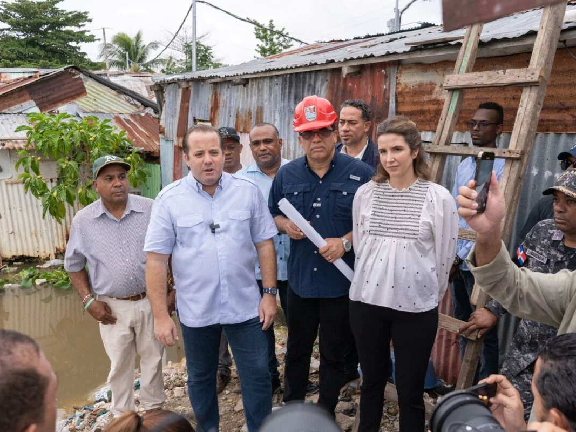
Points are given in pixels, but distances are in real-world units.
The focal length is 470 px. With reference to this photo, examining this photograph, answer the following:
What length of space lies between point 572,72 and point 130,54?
96.9 feet

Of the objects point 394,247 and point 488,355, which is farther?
point 488,355

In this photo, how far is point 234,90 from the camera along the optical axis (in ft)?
24.7

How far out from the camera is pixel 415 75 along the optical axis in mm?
4331

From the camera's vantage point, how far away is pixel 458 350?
3907 mm

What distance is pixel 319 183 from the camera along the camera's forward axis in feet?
9.90

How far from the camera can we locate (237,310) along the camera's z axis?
9.30 feet

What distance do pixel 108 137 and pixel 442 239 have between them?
8148 mm

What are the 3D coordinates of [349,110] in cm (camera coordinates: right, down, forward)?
(50, -86, 383)

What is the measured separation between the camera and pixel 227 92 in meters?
7.72

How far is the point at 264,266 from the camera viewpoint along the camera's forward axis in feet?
9.93

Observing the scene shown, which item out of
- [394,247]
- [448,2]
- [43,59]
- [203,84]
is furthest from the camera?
[43,59]

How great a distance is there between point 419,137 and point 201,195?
1.31m

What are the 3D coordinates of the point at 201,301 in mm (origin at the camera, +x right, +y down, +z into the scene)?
(-512, 504, 2801)

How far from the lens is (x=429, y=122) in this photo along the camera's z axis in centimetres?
422

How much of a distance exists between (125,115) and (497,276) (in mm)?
11635

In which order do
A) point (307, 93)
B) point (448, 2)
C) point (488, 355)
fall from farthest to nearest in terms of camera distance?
1. point (307, 93)
2. point (488, 355)
3. point (448, 2)

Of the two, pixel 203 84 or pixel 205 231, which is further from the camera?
pixel 203 84

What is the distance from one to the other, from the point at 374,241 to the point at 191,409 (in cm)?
246

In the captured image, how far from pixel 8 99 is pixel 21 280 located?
14.2ft

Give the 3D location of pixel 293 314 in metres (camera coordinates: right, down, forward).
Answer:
(0.04, 0.64, 3.09)

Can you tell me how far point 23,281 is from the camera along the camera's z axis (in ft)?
29.0

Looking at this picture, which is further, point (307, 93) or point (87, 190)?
point (87, 190)
